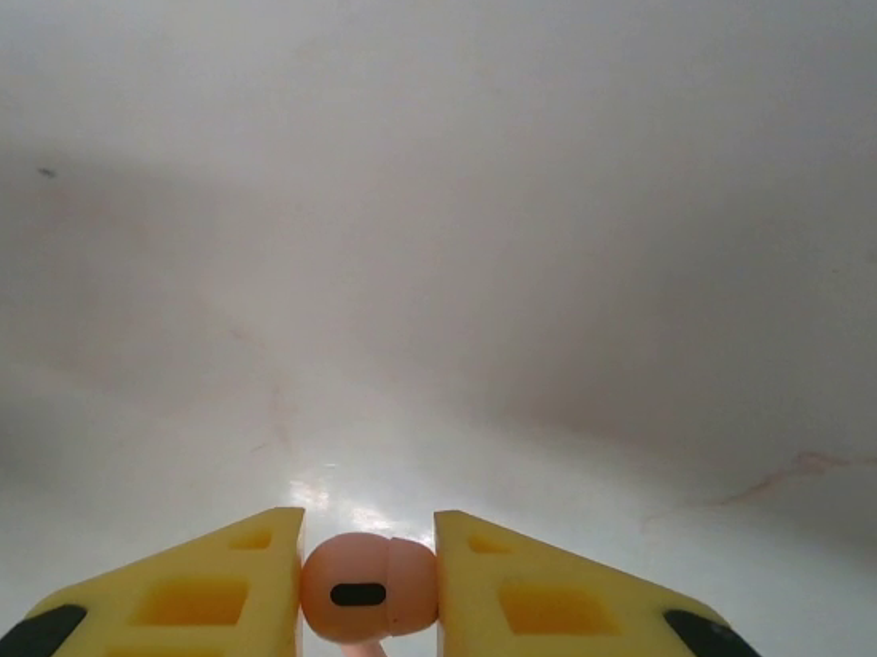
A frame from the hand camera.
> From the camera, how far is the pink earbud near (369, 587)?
80 mm.
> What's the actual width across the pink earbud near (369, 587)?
16 mm.
